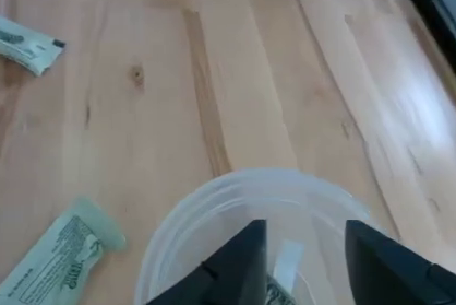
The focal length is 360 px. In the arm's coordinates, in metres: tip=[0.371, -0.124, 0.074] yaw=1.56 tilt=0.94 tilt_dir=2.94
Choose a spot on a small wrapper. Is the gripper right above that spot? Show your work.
Small wrapper: pixel (44, 284)
Where the gripper would land: (259, 301)
Offset right in the image ≈ -0.095 m
Offset up in the image ≈ -0.001 m
Image right, in the arm's axes = (cos(yaw), sin(yaw)) = (cos(1.56), sin(1.56)) = (0.011, 1.000)
Image up, in the arm's axes = (-sin(yaw), cos(yaw)) = (-1.000, 0.011)
Move = offset right × image right + offset up × image up = -0.095 × (0.011, 1.000) + (-0.001) × (-1.000, 0.011) = (0.000, -0.095) m
New position = tip + move = (0.371, -0.124) + (0.000, -0.095) = (0.371, -0.219) m
Length of the move = √(0.000² + (-0.095)²) = 0.095 m
Lined up (within 0.02 m)? 0.095 ≥ 0.02, so no
